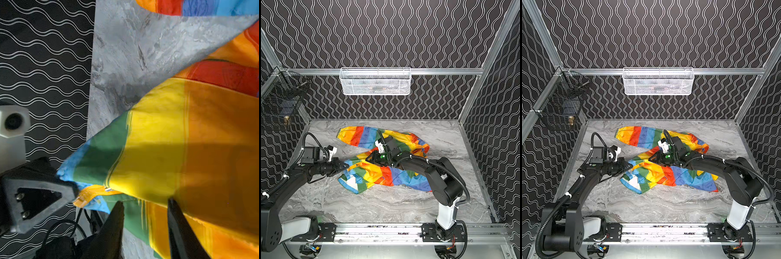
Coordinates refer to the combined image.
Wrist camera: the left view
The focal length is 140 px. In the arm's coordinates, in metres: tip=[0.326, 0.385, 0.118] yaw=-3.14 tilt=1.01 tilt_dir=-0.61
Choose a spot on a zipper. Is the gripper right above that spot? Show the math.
Zipper: pixel (89, 194)
Spot straight below the gripper: (158, 202)
Error right in the image ~ -0.077 m
Error up in the image ~ -0.013 m, after correcting for the viewing angle (in raw pixels, the point is above the landing spot)
Image right, in the arm's axes = (cos(yaw), sin(yaw)) = (cos(-3.14), sin(-3.14)) = (-1.000, -0.002)
Image up, in the arm's axes = (-sin(yaw), cos(yaw)) = (0.002, -1.000)
Move = error right * image right + error up * image up = -0.077 * (-1.000, -0.002) + (-0.013) * (0.002, -1.000) = (0.077, 0.013) m
Target = tip + move = (0.326, 0.385) + (0.077, 0.013) = (0.403, 0.398) m
Length of the move = sqrt(0.077**2 + 0.013**2) = 0.078 m
Lined up (within 0.02 m)? 0.078 >= 0.02, so no
